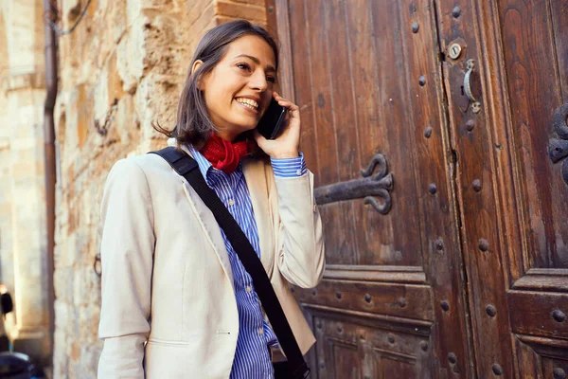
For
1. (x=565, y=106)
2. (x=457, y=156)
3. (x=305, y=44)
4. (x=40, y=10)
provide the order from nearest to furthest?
(x=565, y=106) → (x=457, y=156) → (x=305, y=44) → (x=40, y=10)

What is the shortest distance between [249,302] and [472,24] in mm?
1056

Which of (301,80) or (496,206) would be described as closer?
(496,206)

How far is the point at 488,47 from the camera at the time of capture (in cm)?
138

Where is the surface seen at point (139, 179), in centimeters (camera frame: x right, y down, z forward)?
(-35, -2, 112)

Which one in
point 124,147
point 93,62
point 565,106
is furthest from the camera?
point 93,62

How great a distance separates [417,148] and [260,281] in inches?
30.6

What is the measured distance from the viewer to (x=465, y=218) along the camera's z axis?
1465 mm

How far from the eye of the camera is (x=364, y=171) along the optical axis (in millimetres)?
1837

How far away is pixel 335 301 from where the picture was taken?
6.54 feet

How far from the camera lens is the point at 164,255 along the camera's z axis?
1099 mm

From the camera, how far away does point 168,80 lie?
2395mm

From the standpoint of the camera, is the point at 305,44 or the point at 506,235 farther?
the point at 305,44

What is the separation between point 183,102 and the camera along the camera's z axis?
4.49ft

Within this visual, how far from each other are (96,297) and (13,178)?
4.85 m

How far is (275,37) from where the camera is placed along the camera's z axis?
91.4 inches

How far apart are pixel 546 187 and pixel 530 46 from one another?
393 millimetres

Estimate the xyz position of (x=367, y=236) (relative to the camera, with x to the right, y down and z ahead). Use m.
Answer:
(0.33, 0.19, 1.85)

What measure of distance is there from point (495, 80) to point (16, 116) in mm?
7592

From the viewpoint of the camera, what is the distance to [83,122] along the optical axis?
378 cm

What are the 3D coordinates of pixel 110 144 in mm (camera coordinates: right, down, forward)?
(-1128, -292, 3023)

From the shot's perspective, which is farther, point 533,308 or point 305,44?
point 305,44

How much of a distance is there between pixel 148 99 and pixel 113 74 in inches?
29.3
